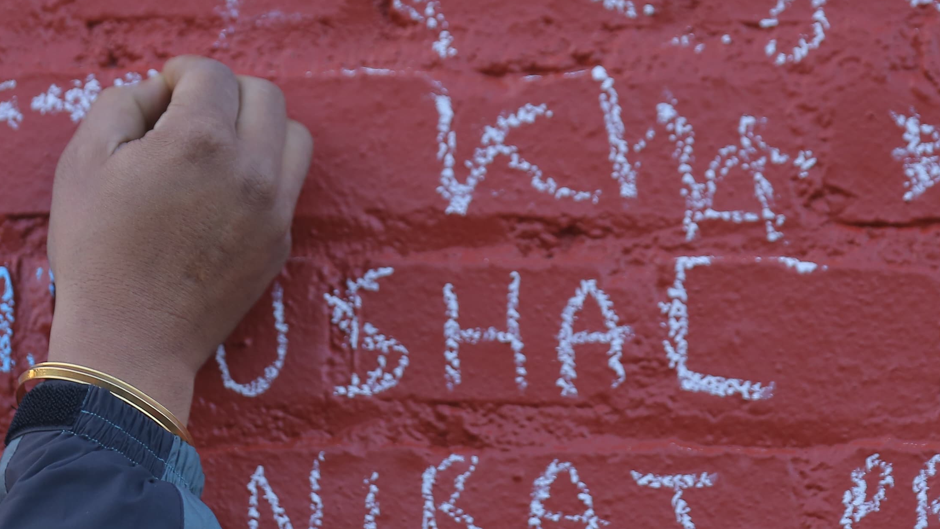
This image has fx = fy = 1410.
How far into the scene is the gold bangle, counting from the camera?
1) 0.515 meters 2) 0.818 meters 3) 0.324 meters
1

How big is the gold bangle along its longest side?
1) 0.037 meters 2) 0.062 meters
2

